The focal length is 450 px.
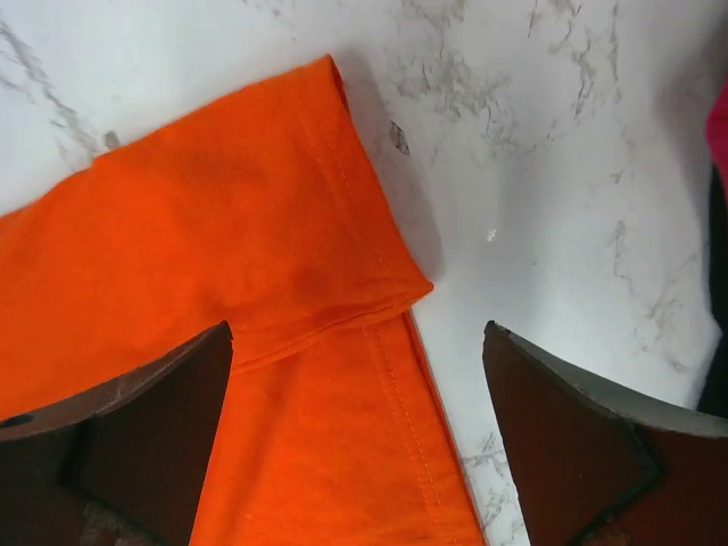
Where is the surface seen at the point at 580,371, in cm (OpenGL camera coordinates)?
(5.0, -2.2, -10.1)

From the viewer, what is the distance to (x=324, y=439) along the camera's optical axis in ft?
0.69

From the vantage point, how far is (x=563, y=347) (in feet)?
0.60

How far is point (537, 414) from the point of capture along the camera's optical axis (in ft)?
0.34

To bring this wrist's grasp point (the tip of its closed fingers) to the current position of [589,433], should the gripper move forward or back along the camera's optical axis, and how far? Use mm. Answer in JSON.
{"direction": "back", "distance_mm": 68}

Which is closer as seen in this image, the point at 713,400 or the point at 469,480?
the point at 713,400

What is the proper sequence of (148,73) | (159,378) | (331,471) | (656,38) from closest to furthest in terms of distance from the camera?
(159,378) → (656,38) → (148,73) → (331,471)

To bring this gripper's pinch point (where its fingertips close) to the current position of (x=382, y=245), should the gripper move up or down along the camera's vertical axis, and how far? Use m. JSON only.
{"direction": "up", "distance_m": 0.033}

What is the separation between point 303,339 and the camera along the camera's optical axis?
19.6cm

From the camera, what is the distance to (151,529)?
3.67 inches

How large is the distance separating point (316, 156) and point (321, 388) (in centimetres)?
10.3

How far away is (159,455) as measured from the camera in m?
0.10

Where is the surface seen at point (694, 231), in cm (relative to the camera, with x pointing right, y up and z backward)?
(12.3, 1.6, -16.3)

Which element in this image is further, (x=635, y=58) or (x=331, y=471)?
(x=331, y=471)

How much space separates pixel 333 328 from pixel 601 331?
0.358 ft

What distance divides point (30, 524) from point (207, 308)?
140 millimetres

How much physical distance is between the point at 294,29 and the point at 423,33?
0.167ft

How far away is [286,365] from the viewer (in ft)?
0.67

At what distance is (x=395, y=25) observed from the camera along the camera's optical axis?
6.57 inches

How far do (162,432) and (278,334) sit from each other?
99mm

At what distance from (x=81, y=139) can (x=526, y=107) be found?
0.19 meters

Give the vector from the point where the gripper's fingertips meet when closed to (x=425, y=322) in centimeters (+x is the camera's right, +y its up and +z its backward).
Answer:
(2.9, 0.0, -4.1)

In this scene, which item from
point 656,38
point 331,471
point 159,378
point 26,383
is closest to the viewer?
point 159,378

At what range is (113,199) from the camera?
0.20 m

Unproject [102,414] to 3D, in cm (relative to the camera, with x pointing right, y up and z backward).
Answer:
(-4.6, -2.5, -7.8)

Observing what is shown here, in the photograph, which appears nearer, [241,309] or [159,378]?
[159,378]

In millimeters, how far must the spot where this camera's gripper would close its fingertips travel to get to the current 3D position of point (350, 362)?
52
